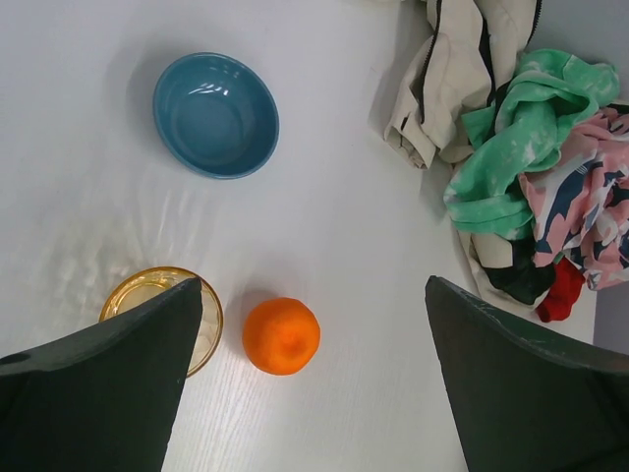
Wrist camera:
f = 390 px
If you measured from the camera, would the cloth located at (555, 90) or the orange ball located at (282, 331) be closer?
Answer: The orange ball
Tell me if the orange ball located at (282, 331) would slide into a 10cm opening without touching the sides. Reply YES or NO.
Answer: YES
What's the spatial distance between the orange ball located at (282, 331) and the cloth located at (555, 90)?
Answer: 0.441m
